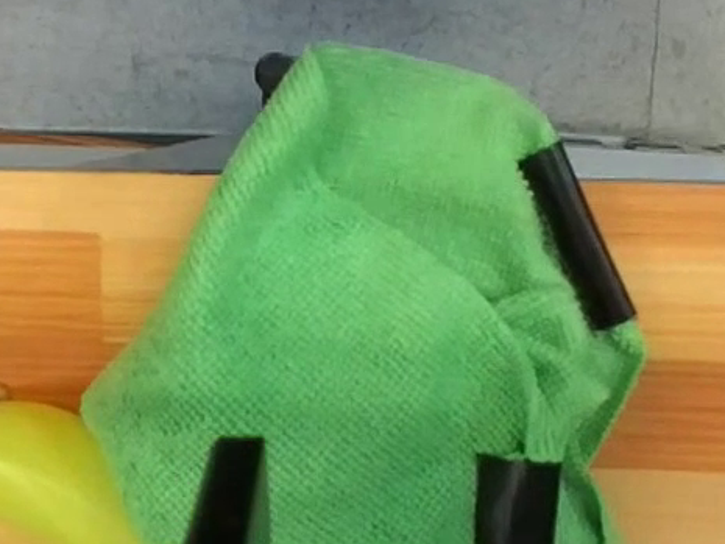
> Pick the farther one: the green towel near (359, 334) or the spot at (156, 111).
The more distant is the spot at (156, 111).
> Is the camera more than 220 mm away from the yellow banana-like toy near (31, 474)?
yes
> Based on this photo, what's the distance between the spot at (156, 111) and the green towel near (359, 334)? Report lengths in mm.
About 642 mm.
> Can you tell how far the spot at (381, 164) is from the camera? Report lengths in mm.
Close to 285 mm.
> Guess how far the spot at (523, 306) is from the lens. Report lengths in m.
0.271 m or so.
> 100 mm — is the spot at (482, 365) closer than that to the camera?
no
